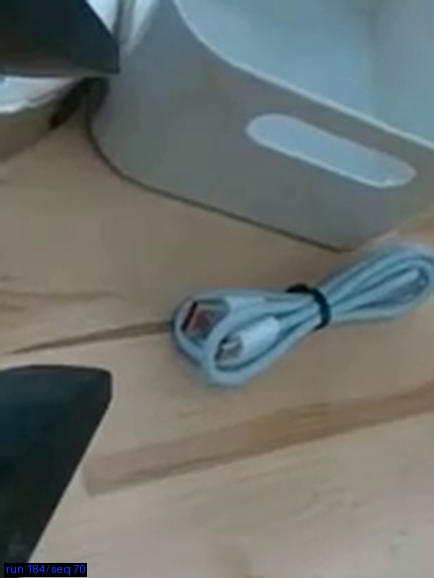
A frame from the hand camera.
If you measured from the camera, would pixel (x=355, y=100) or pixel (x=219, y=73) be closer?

Pixel (x=219, y=73)

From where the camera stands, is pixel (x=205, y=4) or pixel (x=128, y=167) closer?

Pixel (x=128, y=167)

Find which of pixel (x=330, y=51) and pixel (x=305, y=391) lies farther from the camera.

Pixel (x=330, y=51)

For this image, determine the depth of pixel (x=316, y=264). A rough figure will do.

0.34 meters

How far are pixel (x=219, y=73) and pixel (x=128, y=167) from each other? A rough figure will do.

0.07 meters

